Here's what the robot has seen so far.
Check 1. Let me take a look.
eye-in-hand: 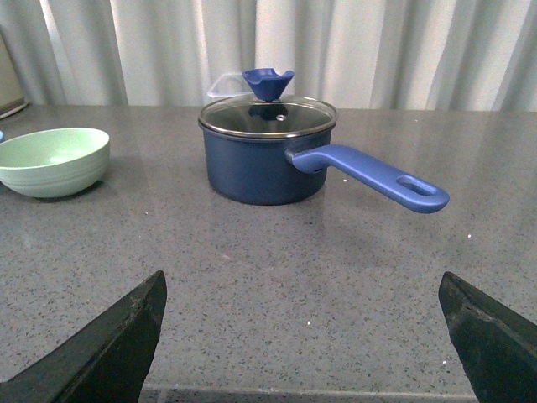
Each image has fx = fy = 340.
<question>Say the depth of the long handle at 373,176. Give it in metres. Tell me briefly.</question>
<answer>About 0.25 metres from the camera.</answer>
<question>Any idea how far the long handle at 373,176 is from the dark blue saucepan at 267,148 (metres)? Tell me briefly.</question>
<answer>It comes to 0.14 metres.</answer>
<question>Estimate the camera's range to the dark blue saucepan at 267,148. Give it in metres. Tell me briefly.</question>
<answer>It's about 0.35 metres away.</answer>
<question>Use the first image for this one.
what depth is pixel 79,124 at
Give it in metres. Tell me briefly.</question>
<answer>It's about 0.68 metres away.</answer>
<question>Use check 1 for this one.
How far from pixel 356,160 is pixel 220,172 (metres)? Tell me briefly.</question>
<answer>Roughly 0.18 metres.</answer>
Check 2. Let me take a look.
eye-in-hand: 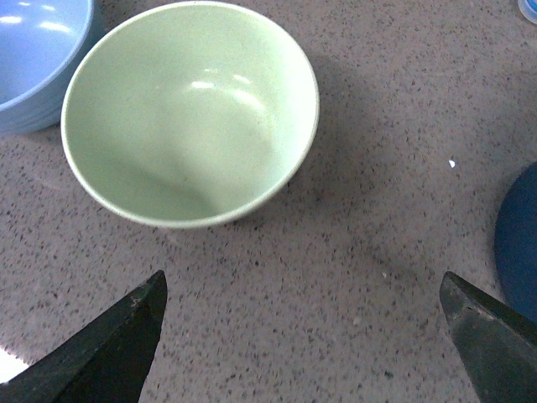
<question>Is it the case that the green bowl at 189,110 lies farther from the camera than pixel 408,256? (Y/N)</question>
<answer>Y.</answer>
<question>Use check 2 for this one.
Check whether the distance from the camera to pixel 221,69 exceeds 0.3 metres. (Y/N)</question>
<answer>N.</answer>
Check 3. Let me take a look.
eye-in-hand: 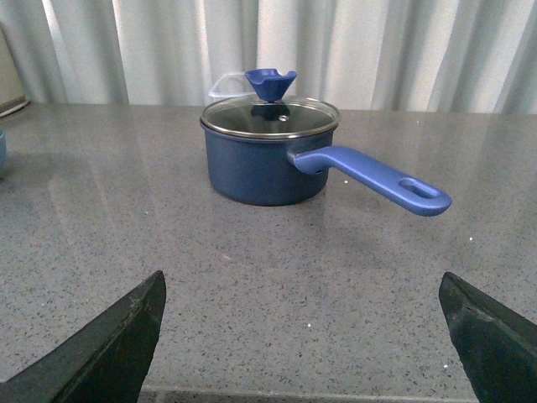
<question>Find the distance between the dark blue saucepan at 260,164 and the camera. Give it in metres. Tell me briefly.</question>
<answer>The camera is 0.36 metres from the dark blue saucepan at 260,164.</answer>
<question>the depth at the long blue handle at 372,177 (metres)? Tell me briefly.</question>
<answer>Roughly 0.25 metres.</answer>
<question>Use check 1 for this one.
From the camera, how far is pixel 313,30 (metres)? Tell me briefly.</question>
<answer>Looks like 0.71 metres.</answer>
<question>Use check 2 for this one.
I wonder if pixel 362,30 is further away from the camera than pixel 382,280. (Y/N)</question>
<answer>Y.</answer>
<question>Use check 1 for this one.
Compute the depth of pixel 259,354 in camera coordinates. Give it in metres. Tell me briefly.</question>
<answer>It's roughly 0.23 metres from the lens.</answer>
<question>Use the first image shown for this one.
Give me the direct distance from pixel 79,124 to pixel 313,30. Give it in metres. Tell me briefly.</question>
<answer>approx 0.53 metres</answer>
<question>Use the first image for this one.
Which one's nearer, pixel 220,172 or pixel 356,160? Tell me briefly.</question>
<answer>Pixel 356,160 is in front.</answer>
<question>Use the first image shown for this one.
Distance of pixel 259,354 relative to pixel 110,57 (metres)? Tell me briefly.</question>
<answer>About 0.78 metres apart.</answer>
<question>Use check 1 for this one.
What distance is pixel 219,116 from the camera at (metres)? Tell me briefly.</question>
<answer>Maybe 0.40 metres.</answer>
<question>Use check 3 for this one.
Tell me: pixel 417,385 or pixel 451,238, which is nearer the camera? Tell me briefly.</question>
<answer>Pixel 417,385 sits closer.</answer>
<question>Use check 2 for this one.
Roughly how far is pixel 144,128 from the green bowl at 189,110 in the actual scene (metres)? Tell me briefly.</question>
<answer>That's roughly 0.03 metres.</answer>
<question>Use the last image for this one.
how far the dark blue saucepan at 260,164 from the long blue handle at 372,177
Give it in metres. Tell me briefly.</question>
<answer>Just about 0.14 metres.</answer>
